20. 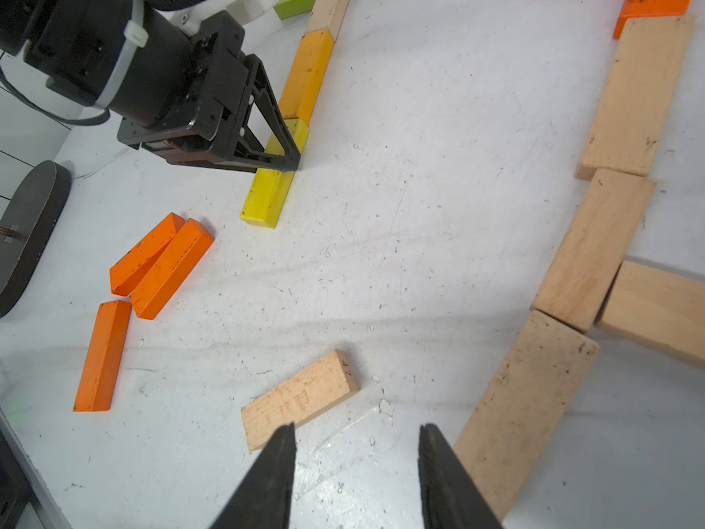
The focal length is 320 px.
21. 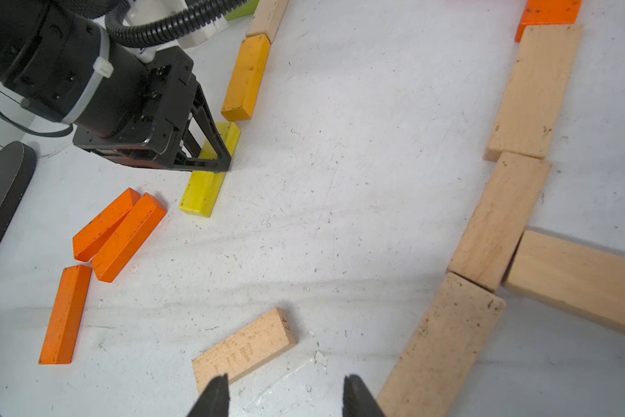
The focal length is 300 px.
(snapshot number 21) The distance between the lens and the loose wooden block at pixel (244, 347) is 20.1 cm.
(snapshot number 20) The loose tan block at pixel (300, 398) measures 2.7 cm across.
